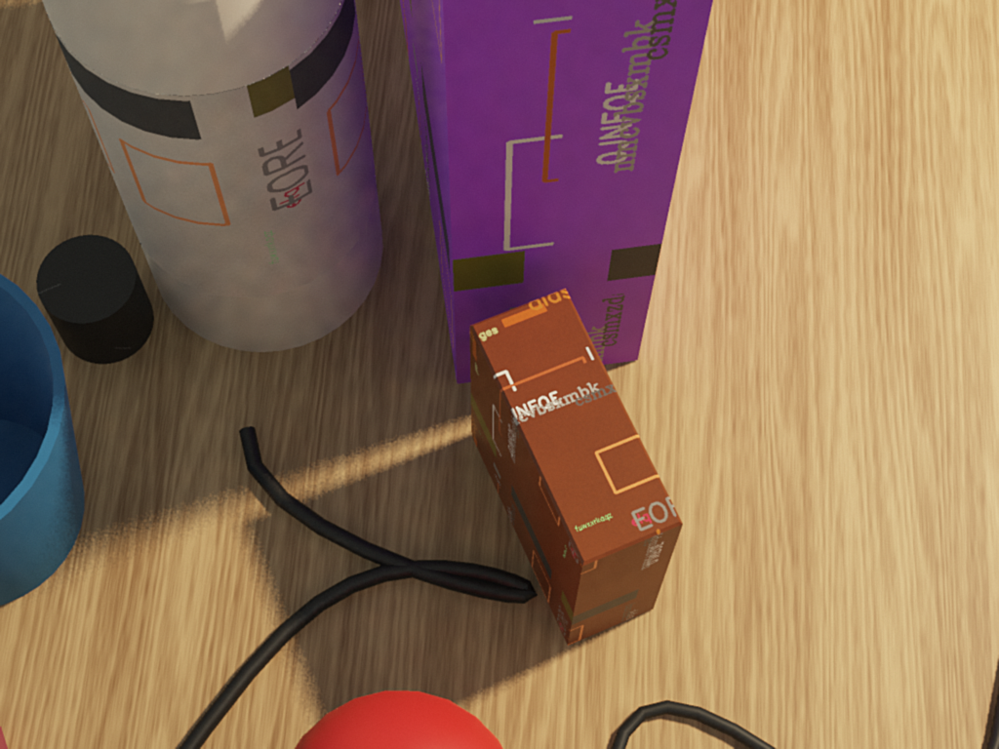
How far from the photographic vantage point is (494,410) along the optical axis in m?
0.464

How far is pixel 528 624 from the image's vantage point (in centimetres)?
50.2

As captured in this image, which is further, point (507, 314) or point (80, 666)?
point (80, 666)

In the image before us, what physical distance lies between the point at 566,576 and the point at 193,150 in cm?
15.0

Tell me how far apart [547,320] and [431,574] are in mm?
97

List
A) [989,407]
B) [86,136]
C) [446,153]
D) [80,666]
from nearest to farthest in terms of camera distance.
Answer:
[446,153] < [80,666] < [989,407] < [86,136]

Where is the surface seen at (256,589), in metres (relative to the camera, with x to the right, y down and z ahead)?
(-0.073, 0.065, 0.506)

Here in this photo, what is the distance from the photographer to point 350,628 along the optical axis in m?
0.502

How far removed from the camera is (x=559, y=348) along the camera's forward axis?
0.447m

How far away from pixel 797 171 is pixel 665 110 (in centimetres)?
17.7

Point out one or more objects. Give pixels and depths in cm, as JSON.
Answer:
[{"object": "box", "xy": [569, 466], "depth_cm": 43.4}]

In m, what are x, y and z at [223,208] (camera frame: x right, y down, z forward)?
(-0.074, -0.045, 0.450)

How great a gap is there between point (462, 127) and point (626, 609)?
16.5 centimetres

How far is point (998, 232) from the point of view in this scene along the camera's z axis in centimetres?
55.6

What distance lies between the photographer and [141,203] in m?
0.463

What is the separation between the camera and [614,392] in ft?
1.451

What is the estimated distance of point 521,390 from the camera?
44.2cm

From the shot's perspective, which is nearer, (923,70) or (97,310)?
(97,310)
